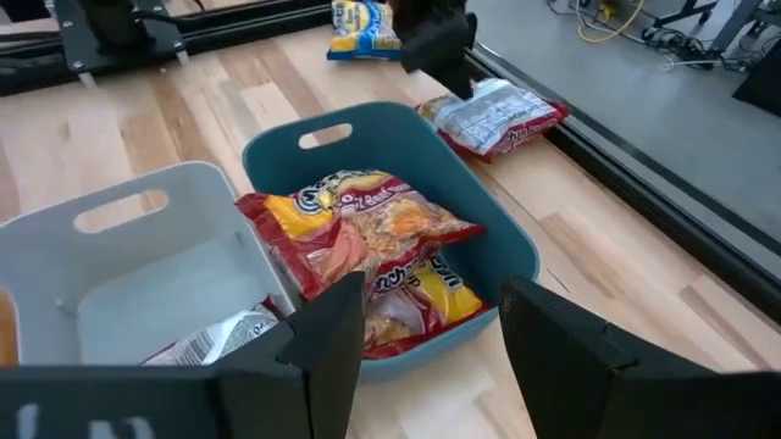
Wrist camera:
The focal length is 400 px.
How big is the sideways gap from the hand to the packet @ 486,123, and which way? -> Approximately 7.7 cm to the right.
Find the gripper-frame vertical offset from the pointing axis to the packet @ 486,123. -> That's 0.9 cm up, gripper frame.
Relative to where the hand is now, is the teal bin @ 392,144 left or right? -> Pretty sure it's left.
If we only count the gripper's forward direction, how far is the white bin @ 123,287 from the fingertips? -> Around 17.6 cm forward.
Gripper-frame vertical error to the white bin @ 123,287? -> The gripper's vertical error to the white bin @ 123,287, expressed in its own frame, is 9.9 cm down.
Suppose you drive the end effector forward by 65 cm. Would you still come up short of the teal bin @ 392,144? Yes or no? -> no
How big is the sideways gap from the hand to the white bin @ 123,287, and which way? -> For the white bin @ 123,287: 22.4 cm to the left.
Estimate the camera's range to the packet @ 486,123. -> Approximately 39.7 cm.
